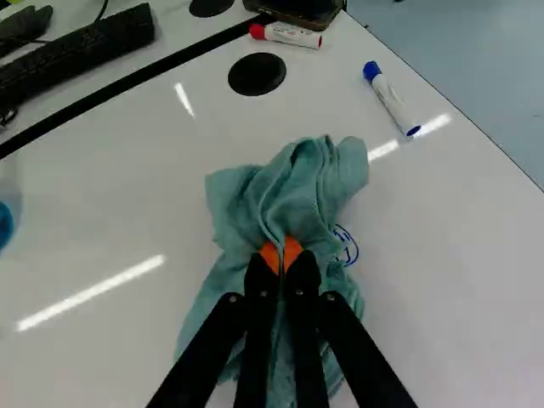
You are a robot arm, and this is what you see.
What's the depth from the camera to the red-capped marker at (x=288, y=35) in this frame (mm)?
around 311 millimeters
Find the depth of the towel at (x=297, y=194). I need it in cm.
around 14.4 centimeters
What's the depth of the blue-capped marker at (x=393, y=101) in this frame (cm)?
around 25.4 centimeters
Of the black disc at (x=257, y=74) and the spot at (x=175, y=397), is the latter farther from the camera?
no
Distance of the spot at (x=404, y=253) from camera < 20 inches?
yes
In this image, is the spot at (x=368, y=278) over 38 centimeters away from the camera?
no
